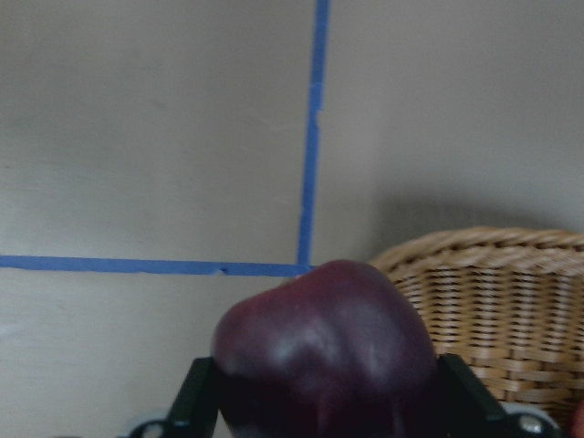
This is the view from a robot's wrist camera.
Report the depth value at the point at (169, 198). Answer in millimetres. 282 millimetres.
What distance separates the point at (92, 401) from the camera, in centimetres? 30.0 centimetres.
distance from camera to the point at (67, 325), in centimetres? 28.9 centimetres.
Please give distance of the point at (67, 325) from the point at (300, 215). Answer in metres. 0.176 metres.
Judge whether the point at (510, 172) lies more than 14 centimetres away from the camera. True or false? True.
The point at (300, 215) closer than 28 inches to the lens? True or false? True.
